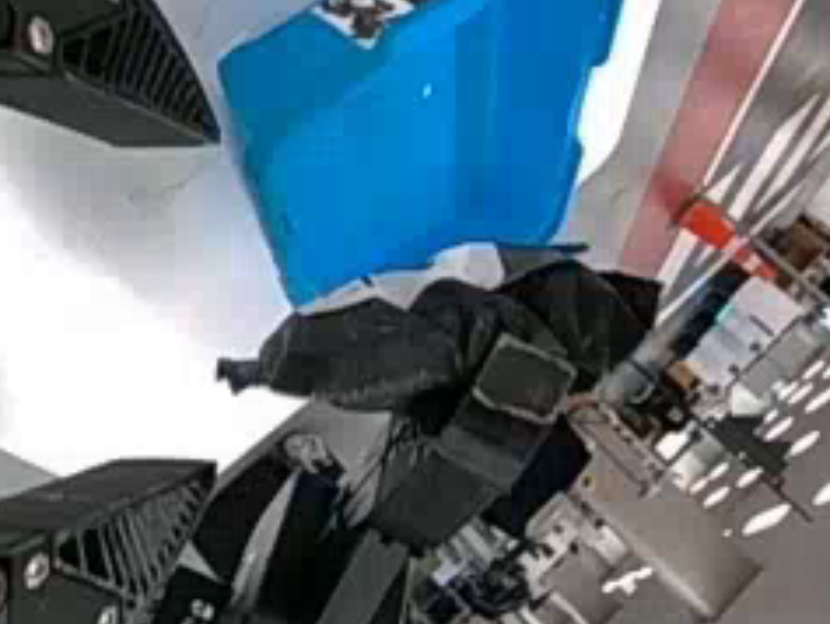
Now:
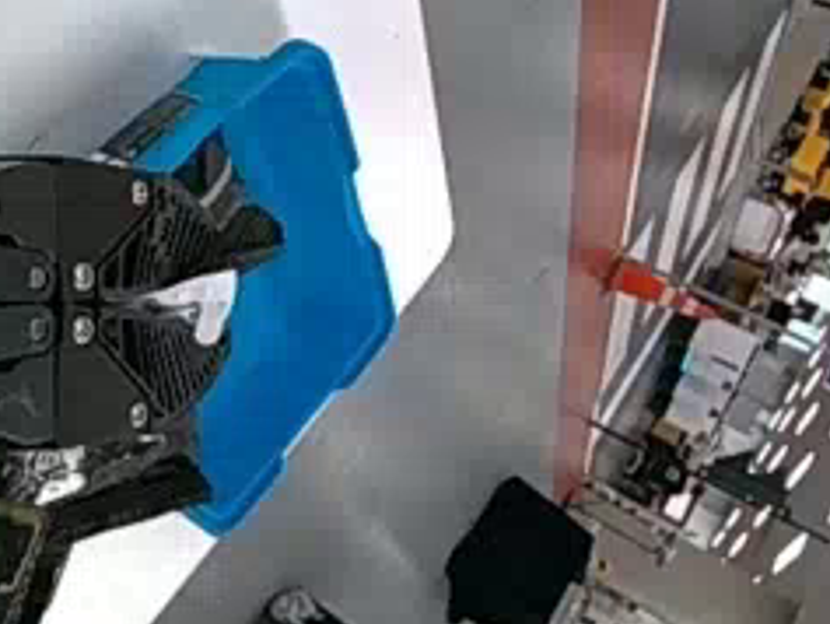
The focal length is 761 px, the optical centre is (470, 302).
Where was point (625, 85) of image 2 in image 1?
[762, 22]
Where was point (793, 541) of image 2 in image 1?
[773, 509]
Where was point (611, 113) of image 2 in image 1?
[738, 48]
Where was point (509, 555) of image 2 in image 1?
hidden
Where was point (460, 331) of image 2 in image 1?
hidden
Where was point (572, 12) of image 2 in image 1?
out of view
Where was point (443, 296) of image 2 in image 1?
hidden
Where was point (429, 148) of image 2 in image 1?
[635, 52]
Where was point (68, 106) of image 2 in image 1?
out of view
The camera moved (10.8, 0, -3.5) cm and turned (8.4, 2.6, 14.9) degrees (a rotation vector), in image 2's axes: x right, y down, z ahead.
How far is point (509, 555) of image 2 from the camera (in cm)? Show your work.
Same point in image 1: hidden, so can't triangulate
Estimated depth ~ 457.5 cm
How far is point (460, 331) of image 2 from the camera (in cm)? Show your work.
Same point in image 1: hidden, so can't triangulate
Estimated depth ~ 330.1 cm
